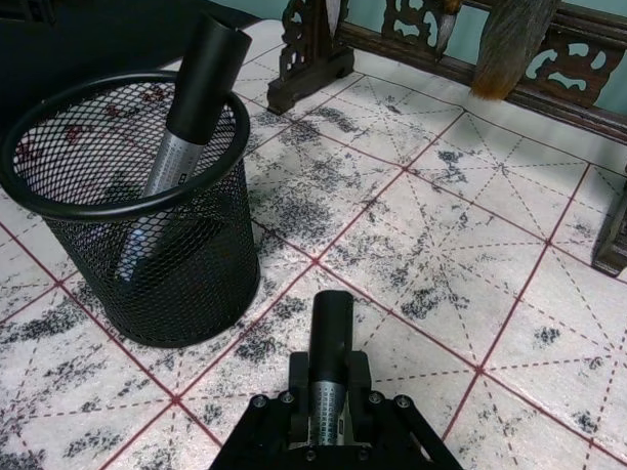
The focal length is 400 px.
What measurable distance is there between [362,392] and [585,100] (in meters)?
0.21

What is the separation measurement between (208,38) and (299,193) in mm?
135

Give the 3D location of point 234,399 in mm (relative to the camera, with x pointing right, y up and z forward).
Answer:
(-36, -74, 180)

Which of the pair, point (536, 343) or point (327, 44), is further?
point (327, 44)

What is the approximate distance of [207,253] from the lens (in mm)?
162

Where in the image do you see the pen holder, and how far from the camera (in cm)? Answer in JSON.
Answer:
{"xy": [189, 268], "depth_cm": 16.1}

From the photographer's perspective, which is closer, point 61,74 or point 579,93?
point 579,93

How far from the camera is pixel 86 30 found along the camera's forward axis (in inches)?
16.87

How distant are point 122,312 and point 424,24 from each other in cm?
25.0

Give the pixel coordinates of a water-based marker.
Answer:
(332, 323)

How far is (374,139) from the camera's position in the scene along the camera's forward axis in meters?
0.31

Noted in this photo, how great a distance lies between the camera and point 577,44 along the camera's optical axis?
0.22 metres

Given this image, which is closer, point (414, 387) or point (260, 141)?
point (414, 387)

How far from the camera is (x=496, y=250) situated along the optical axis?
0.781ft

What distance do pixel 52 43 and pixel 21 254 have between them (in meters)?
0.29

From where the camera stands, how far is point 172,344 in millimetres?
193

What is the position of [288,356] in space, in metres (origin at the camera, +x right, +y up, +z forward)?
(-0.012, -0.059, 0.194)

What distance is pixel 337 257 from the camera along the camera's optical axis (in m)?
0.23

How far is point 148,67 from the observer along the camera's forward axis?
378 mm
